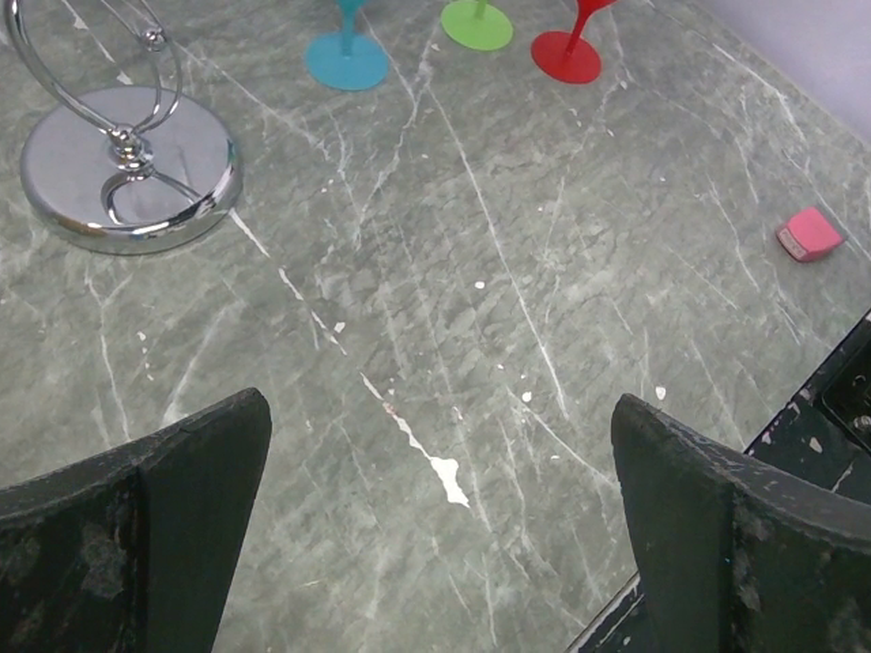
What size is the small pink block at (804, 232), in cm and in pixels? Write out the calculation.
True size ≈ 4.3 cm
Edges: (791, 217), (823, 254)
Size in the image = sqrt((823 - 791)^2 + (254 - 217)^2) = 49 px
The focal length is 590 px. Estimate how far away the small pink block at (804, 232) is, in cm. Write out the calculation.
Depth = focal length * true size / size in the image = 590 * 4.3 / 49 = 51.8 cm
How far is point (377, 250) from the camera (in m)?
0.45
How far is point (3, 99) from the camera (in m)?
0.44
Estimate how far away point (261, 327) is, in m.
0.41
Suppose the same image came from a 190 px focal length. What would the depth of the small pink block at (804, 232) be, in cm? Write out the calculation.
Depth = focal length * true size / size in the image = 190 * 4.3 / 49 = 16.7 cm
